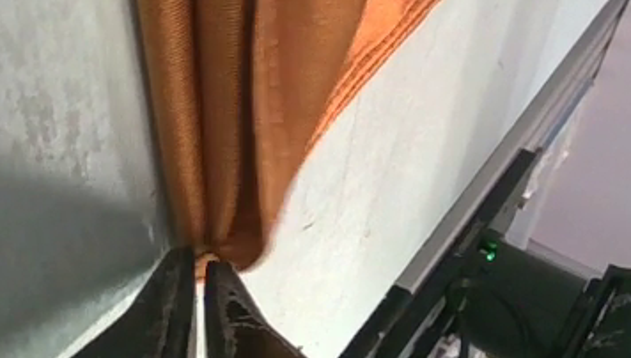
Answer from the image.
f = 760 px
* **farther from lens, the spot at x=137, y=247 or the spot at x=39, y=261:** the spot at x=137, y=247
* **estimated 3D distance, the spot at x=39, y=261 to the spot at x=231, y=27:** 49 millimeters
* **camera range to the spot at x=231, y=27:** 124 millimeters
